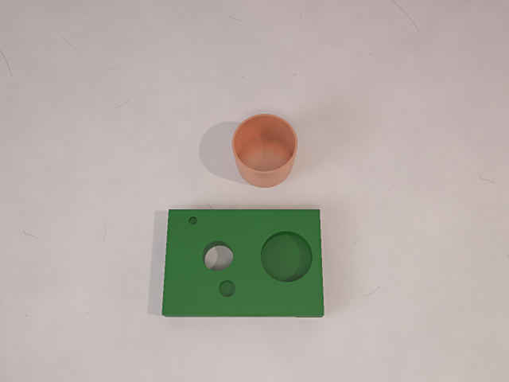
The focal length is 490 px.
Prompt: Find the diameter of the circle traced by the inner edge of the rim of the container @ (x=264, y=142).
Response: around 6.2 cm

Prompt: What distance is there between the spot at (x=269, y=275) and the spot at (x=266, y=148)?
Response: around 14.4 cm

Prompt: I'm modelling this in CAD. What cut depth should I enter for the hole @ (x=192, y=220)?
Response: around 0.5 cm

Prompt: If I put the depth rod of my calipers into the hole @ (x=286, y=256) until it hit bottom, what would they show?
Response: around 1.5 cm

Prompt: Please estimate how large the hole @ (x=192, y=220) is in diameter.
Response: around 0.9 cm

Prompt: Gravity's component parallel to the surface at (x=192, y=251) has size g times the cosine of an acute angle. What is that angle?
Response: around 90 degrees

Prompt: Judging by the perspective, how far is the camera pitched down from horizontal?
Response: around 70 degrees

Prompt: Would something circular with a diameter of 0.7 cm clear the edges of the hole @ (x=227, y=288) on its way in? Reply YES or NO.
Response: YES

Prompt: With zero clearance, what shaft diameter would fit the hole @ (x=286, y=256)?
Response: around 5.1 cm

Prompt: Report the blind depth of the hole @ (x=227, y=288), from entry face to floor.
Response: around 0.7 cm

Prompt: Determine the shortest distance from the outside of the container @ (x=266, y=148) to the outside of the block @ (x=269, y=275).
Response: around 2.9 cm

